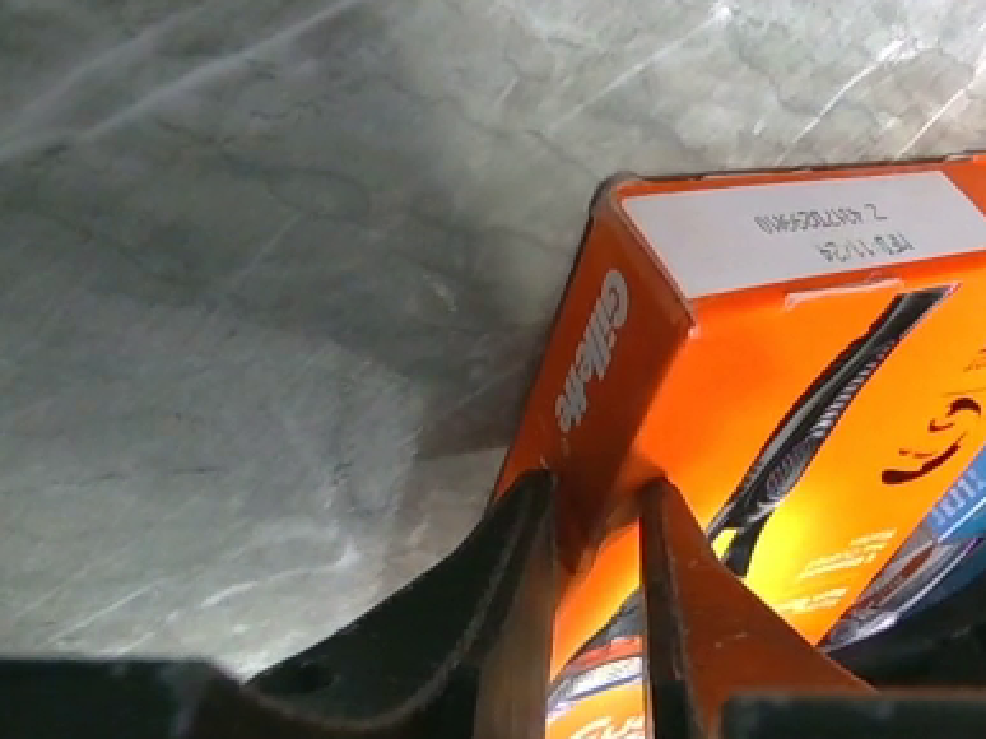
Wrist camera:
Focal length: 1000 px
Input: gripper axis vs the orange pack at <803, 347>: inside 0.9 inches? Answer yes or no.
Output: no
